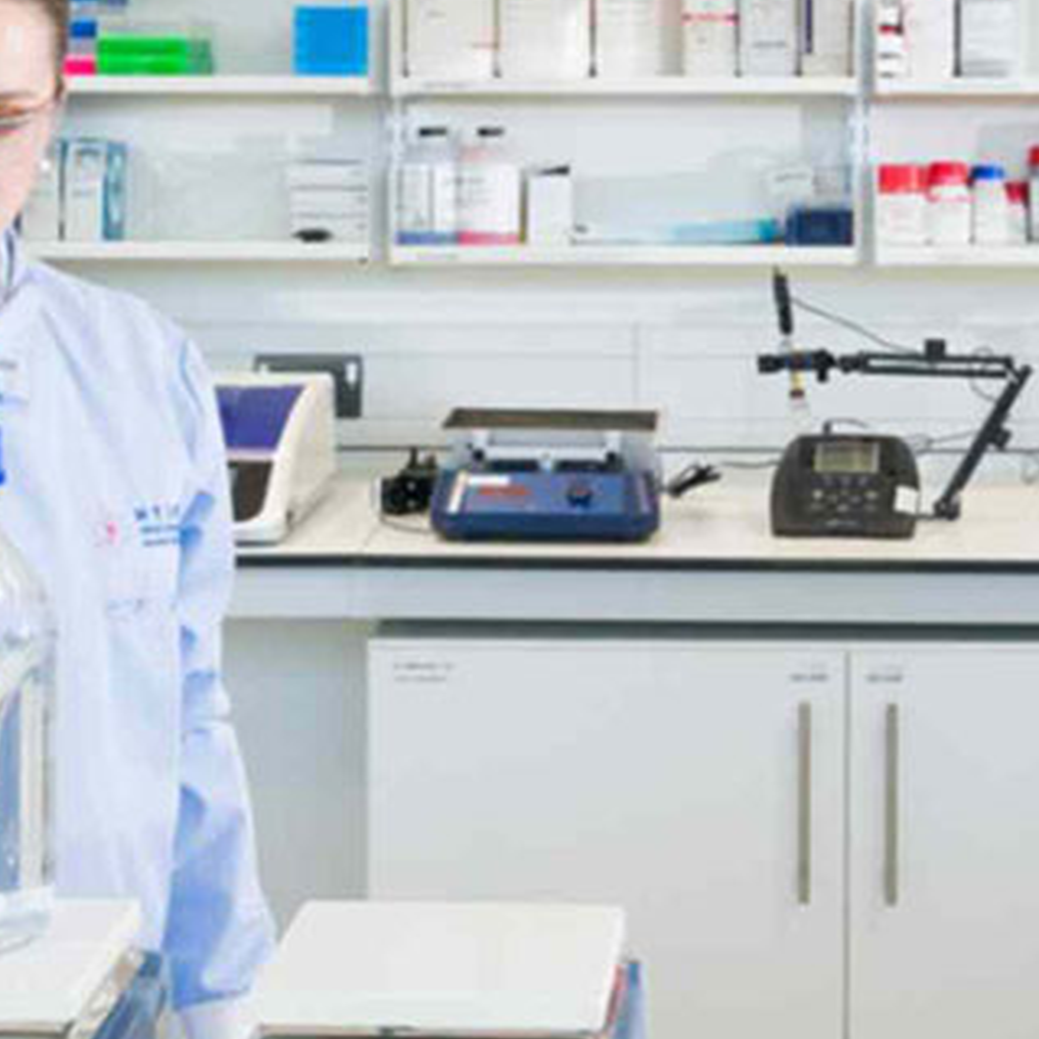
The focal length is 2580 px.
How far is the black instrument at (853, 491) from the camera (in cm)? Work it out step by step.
Endpoints: (770, 484), (920, 483)
True size ~ 18.8 cm
Size in pixels = sqrt((920 - 770)**2 + (484 - 483)**2) = 150 px
Depth = focal length * true size / size in pixels = 2580 * 18.8 / 150 = 323.4 cm
